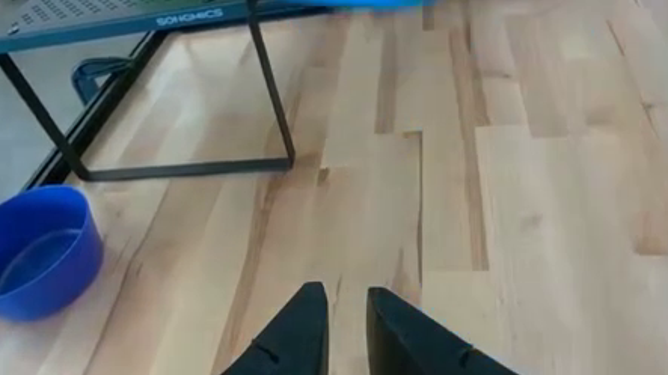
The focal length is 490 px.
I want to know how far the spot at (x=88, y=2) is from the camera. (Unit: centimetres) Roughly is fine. 40cm.
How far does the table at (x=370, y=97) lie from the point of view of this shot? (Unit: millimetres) 495mm.
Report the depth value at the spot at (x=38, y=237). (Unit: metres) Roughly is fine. 0.42m.
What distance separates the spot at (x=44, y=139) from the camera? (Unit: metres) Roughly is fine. 2.26m.
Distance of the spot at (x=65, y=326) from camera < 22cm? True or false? False.
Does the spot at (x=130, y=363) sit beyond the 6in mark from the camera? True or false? True.
